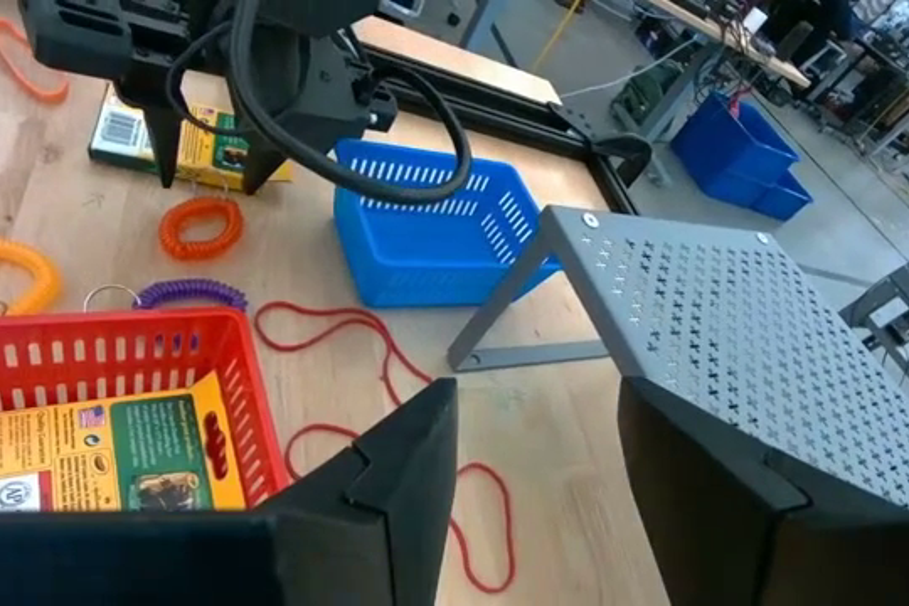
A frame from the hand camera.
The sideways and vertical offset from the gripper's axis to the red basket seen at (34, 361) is 19.0 cm left and 4.1 cm down.
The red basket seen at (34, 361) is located 21.7 cm from the end effector's fingertips.
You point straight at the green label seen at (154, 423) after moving 15.8 cm left and 7.9 cm down.
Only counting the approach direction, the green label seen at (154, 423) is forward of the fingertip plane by 11.1 cm.
